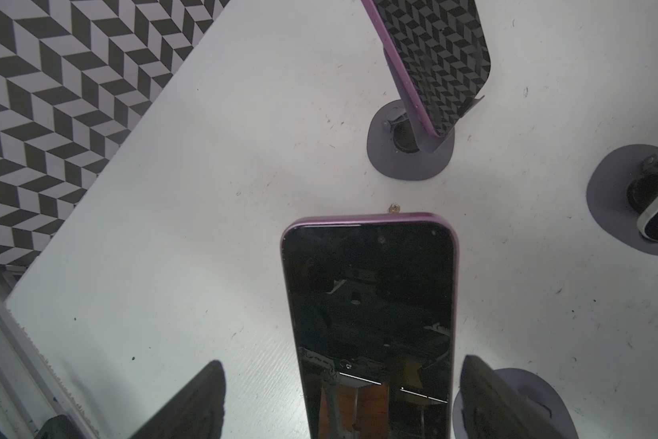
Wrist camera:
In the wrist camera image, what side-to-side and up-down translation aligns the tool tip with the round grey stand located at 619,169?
24.5 centimeters to the right and 2.7 centimeters up
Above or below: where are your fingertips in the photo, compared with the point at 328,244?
below
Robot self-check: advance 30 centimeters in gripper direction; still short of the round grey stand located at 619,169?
nope
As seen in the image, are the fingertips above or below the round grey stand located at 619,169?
below
